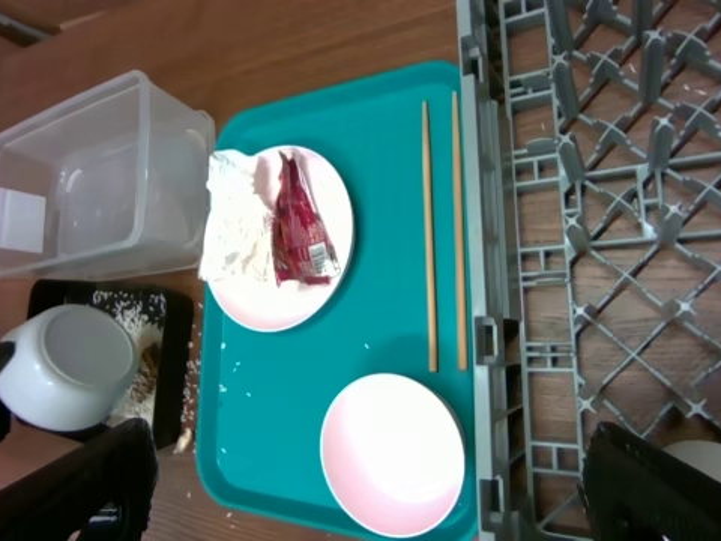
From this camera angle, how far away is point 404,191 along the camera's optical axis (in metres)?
0.442

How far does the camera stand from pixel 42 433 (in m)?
0.674

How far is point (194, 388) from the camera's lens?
1.772 ft

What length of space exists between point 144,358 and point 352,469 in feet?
0.998

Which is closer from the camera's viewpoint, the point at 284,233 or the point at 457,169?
the point at 457,169

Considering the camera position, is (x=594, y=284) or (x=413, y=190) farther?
(x=413, y=190)

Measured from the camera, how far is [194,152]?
0.547 metres

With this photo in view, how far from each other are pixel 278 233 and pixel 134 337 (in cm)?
26.3

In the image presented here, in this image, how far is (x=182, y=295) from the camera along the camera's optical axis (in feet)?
1.844

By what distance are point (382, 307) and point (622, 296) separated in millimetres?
193

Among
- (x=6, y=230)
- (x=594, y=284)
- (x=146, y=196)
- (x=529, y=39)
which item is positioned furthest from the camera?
(x=6, y=230)

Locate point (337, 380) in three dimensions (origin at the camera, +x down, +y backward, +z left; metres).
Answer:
(0.102, -0.451, 0.021)

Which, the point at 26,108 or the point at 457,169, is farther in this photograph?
the point at 26,108

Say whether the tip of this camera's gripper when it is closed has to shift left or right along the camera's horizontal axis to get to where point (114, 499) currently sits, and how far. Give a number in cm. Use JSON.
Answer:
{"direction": "left", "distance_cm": 4.2}

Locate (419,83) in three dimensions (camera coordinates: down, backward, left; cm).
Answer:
(-17.2, -44.6, -5.5)

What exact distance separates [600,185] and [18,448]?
81.4 cm

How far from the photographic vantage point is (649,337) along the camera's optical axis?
12.89 inches

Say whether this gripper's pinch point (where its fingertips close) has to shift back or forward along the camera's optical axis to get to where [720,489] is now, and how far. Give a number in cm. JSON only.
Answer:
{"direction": "back", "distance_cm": 2.9}

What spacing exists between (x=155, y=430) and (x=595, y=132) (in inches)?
19.95

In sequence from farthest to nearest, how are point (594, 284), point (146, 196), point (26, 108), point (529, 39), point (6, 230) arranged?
point (26, 108), point (6, 230), point (146, 196), point (529, 39), point (594, 284)

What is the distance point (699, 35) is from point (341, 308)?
346 mm

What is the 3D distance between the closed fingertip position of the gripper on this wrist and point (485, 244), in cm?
23.1

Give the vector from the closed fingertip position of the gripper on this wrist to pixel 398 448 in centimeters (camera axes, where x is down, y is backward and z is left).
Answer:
(11.2, -30.5, -3.0)

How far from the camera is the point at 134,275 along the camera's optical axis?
0.610m

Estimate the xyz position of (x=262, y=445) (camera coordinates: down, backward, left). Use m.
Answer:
(0.173, -0.484, 0.097)

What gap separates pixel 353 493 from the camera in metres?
0.386

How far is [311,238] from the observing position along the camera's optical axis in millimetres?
467
